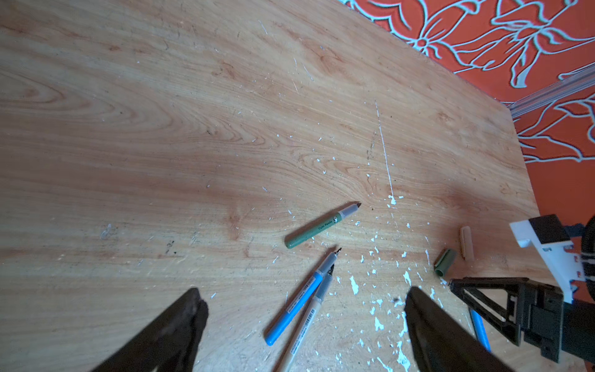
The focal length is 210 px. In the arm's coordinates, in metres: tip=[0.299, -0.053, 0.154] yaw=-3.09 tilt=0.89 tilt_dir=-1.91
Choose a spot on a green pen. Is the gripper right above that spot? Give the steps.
Green pen: at (350, 210)
Going straight down, the gripper lands at: (242, 276)
Offset right in the image ≈ 0.135 m
Offset up in the image ≈ 0.073 m
Image right, in the arm's axes = (cos(yaw), sin(yaw)) = (cos(-3.09), sin(-3.09)) = (-0.999, -0.052)
Image up, in the arm's axes = (-sin(yaw), cos(yaw)) = (0.052, -0.999)
Move = offset right × image right + offset up × image up = 0.135 × (-0.999, -0.052) + 0.073 × (0.052, -0.999) = (-0.131, -0.080) m
Goal = tip + move = (0.299, -0.053) + (-0.131, -0.080) = (0.168, -0.133) m
Length of the move = √((-0.131)² + (-0.080)²) = 0.153 m
Lined up (within 0.02 m)? 0.153 ≥ 0.02, so no
